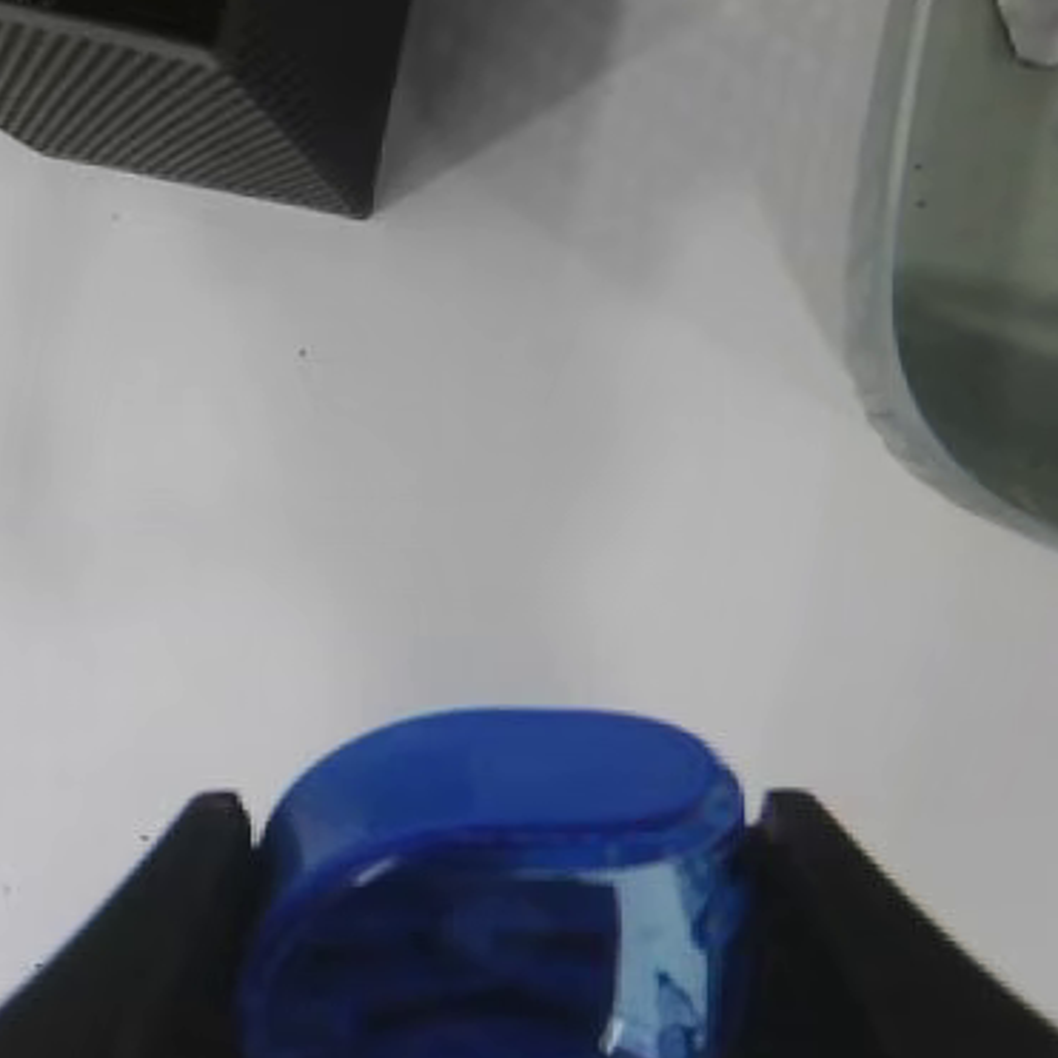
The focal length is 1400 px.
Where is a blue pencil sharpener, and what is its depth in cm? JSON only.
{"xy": [489, 990], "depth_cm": 10.2}
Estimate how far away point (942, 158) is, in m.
0.28
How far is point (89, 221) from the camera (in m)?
0.29
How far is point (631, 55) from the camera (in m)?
0.28
